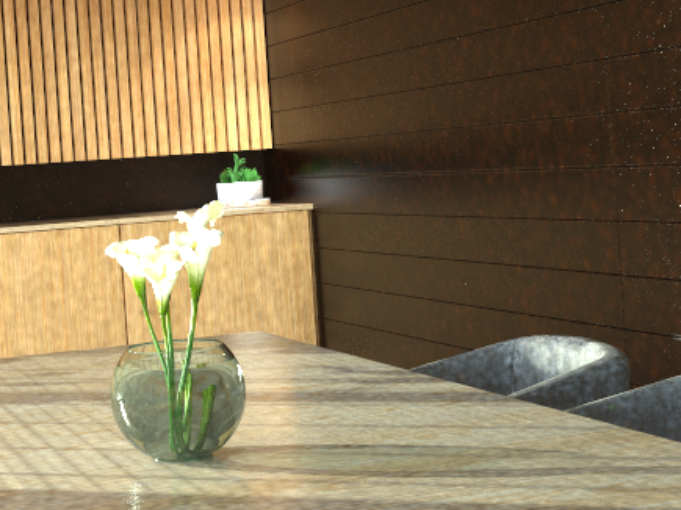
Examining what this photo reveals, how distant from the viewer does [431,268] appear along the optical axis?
7337mm

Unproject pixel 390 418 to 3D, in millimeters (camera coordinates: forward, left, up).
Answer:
(3345, -114, -384)

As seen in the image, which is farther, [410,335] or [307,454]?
[410,335]

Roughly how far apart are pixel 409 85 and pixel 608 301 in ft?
6.38

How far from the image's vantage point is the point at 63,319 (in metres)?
8.12

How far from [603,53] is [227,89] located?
149 inches

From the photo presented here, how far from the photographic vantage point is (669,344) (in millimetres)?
5581

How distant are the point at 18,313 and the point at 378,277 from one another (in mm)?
2101

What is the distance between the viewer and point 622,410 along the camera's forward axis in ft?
12.4

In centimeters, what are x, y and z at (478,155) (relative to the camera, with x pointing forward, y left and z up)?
(678, -65, 48)

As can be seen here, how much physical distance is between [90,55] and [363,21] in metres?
1.96

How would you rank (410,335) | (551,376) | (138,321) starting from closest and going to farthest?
1. (551,376)
2. (410,335)
3. (138,321)

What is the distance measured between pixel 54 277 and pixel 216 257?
1021 millimetres

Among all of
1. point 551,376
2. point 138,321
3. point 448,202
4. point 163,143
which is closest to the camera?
point 551,376

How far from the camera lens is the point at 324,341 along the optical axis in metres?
8.74

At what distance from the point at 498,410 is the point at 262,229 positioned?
531 cm

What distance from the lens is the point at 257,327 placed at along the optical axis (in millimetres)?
8614

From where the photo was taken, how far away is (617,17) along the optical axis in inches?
223

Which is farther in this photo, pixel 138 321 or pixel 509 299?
pixel 138 321

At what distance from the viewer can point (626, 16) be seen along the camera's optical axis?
18.4ft

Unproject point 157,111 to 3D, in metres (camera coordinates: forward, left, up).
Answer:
(8.92, 1.18, 0.93)

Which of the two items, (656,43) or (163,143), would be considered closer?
(656,43)

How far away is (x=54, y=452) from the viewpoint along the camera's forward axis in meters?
3.11
